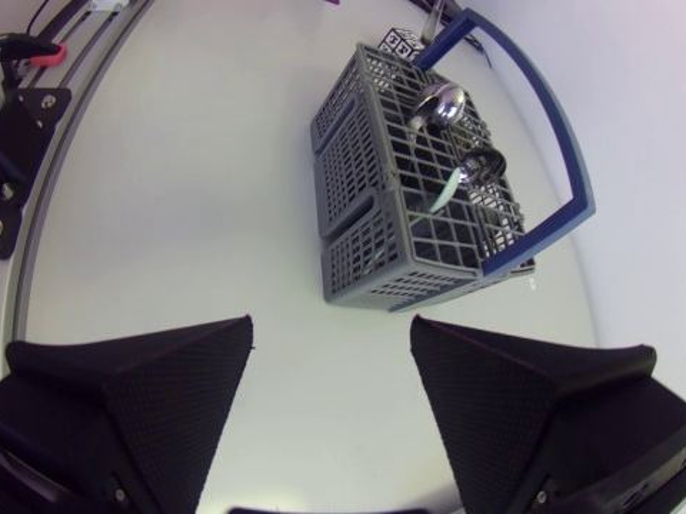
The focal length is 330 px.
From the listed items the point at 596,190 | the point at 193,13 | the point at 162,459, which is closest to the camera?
the point at 162,459

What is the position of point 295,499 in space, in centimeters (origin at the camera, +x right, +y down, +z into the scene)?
(-3.6, 19.3, 20.3)

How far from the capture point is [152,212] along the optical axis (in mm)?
233

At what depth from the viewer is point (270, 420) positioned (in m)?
0.222

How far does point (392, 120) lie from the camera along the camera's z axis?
0.228 m

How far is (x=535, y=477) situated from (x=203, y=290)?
0.240m

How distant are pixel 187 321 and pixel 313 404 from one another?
11.8cm

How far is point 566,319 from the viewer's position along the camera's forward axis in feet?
1.581

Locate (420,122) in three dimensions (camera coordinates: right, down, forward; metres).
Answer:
(0.060, -0.102, 0.228)

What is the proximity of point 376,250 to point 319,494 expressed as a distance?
0.203 m

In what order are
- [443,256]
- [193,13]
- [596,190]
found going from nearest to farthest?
[443,256] → [193,13] → [596,190]

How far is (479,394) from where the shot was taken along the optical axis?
0.067m

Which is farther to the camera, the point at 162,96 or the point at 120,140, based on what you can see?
the point at 162,96

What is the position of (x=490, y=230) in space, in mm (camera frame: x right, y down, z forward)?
(112, -19, 227)

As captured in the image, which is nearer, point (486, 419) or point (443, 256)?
point (486, 419)

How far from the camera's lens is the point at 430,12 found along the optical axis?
0.760 metres

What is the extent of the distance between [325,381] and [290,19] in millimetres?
521

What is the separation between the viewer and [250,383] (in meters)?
0.226

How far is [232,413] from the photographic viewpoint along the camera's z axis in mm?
211

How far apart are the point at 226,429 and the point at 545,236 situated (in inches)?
9.81

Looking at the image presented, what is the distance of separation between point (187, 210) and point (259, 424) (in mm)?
182

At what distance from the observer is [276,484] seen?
203 mm
